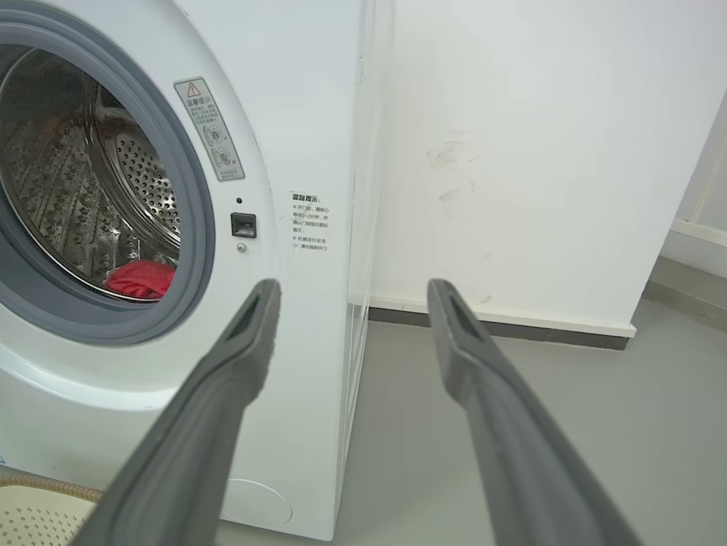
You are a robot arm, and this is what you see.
From the camera's point of view, how much farther is the spot at x=724, y=340 than the spot at x=203, y=296 in inches? No need to be exact.
28 inches

Is the camera more than 70 inches away from the white wall at x=547, y=151?
no

From where this photo was taken, how far away is the spot at x=13, y=425 in inches? No need to be exact.
20 inches

How much farther into the scene does the spot at x=185, y=208 lie than the spot at x=219, y=390 in inches? No need to be exact.
10 inches

